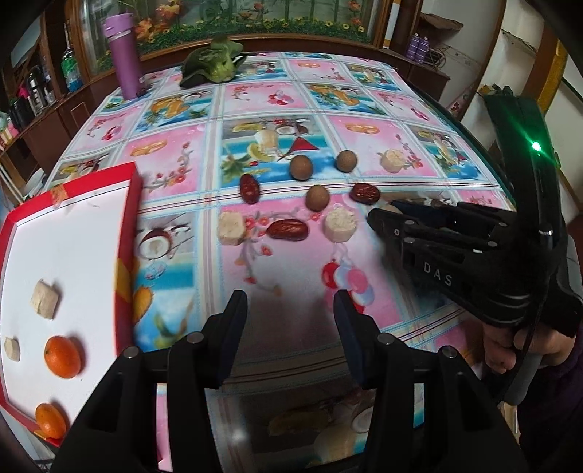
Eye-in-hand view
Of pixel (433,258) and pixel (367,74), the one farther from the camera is pixel (367,74).
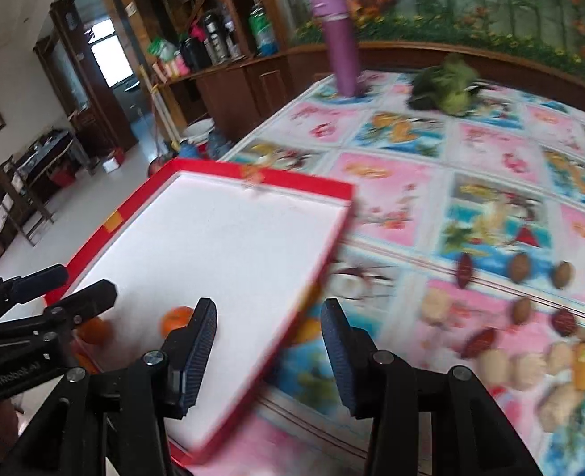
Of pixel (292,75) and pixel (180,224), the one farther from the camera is pixel (292,75).
